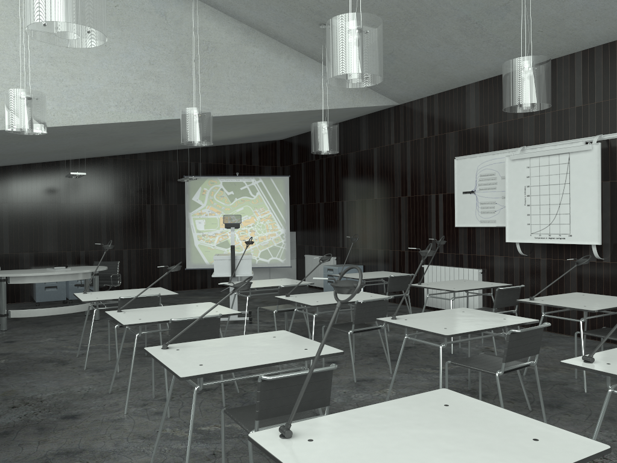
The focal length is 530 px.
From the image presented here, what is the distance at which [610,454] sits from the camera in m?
3.08

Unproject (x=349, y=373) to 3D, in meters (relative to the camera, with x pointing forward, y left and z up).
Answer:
(4.79, -0.36, -1.27)

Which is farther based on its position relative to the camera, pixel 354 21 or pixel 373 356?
pixel 373 356

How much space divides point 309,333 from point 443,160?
3.53m

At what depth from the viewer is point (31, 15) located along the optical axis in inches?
94.6

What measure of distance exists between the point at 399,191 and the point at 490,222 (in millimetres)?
1925

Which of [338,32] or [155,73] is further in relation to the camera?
[155,73]

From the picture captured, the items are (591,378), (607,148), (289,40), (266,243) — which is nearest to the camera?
(591,378)

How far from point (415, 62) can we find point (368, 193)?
2.74m

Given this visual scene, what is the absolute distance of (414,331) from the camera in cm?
655

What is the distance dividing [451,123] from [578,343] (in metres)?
3.47

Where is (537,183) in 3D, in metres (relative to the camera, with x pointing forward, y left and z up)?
(6.27, -2.68, 0.56)

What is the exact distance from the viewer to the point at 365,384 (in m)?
4.45

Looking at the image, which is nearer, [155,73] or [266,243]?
[155,73]

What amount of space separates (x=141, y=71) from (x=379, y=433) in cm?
592

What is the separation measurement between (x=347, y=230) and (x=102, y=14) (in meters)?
7.66

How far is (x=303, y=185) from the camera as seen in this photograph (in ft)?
37.1

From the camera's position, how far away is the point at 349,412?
77.5 inches

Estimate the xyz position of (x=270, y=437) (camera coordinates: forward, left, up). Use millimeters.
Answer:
(1743, 123, -673)

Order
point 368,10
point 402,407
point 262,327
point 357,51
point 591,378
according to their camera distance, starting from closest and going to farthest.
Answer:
point 402,407, point 357,51, point 591,378, point 368,10, point 262,327

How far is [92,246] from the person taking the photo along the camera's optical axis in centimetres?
1001

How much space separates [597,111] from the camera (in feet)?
19.3

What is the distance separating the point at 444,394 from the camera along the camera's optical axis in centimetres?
215
